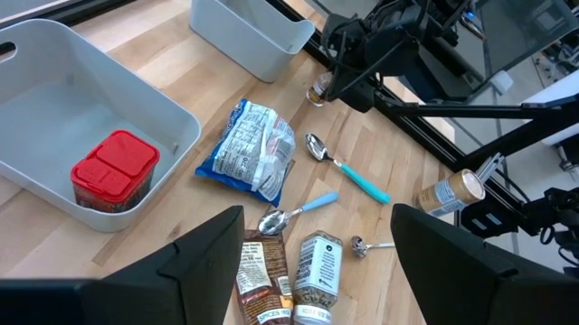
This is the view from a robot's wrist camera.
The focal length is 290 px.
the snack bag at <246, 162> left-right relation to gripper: Left.
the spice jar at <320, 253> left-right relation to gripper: Right.
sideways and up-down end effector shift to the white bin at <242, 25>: 91 millimeters left / 106 millimeters up.
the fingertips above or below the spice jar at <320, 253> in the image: Above.
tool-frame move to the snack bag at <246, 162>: 69 millimeters left / 69 millimeters down / 253 millimeters forward.
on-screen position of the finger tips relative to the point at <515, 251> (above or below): Above.
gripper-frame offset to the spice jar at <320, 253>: 25 millimeters right / 174 millimeters down / 212 millimeters forward.
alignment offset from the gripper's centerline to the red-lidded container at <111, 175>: 165 millimeters left / 38 millimeters down.
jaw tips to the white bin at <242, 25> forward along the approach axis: 412 millimeters.
